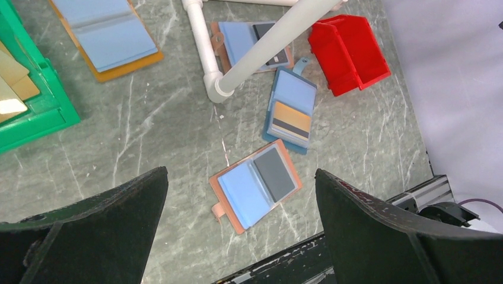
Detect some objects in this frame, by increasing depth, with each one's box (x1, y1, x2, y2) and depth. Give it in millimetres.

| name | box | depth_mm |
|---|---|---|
| white pipe frame | [182, 0, 348, 103] | 233 |
| green plastic crate | [0, 0, 80, 153] | 296 |
| brown cardboard piece | [0, 41, 40, 101] | 318 |
| blue and brown board | [209, 140, 302, 234] | 428 |
| blue and brown board | [210, 21, 294, 73] | 464 |
| blue board | [262, 67, 317, 154] | 511 |
| red plastic box | [308, 15, 391, 96] | 562 |

